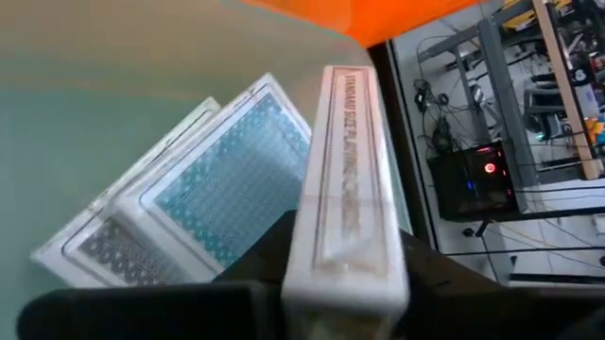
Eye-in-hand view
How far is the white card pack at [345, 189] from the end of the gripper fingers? 0.037m
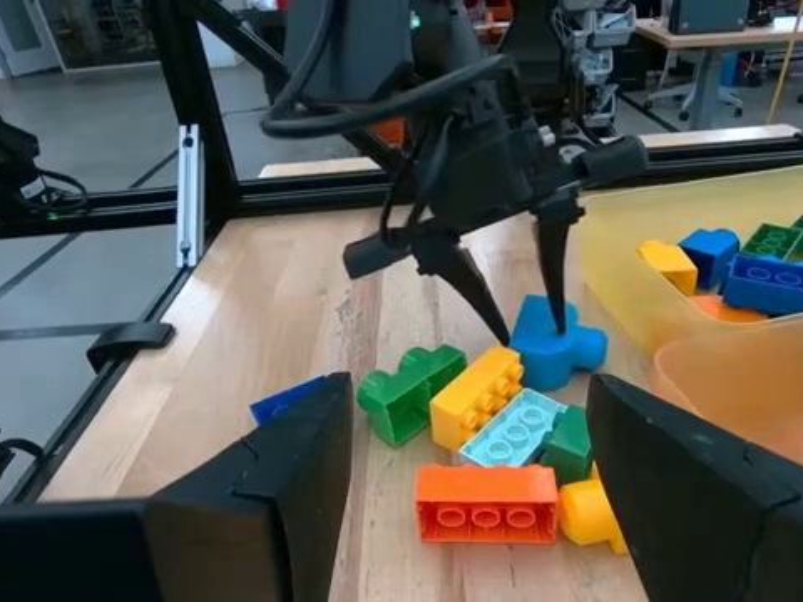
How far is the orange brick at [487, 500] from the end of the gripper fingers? 0.146m
